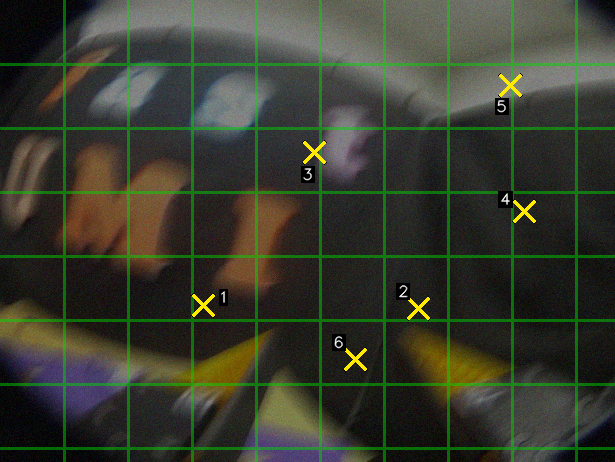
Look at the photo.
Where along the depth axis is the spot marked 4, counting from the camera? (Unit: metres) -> 0.533 m
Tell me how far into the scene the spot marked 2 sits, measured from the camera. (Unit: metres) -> 0.772 m
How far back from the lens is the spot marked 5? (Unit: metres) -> 0.991 m
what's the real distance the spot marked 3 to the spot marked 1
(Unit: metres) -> 0.619 m
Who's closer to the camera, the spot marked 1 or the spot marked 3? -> the spot marked 1
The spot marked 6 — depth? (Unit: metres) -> 0.811 m
